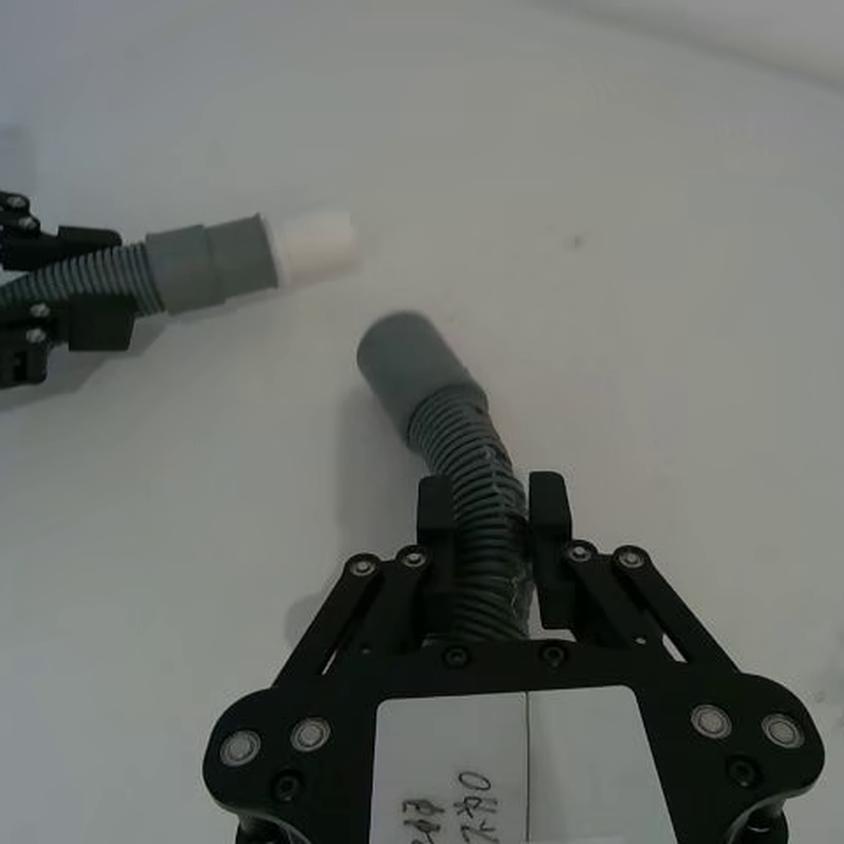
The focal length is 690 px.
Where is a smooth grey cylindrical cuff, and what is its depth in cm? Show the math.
Position in the image: (405, 359)
Edge pixels: (378, 396), (452, 351)
Span in the image = √((452 - 378)² + (396 - 351)²) = 87 px
Actual span ≈ 2.3 cm
Distance from the camera = focal length · actual span / span in the image = 690 · 2.3 / 87 = 18.2 cm
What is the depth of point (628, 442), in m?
0.186
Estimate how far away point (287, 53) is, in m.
0.263
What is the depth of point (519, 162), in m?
0.234
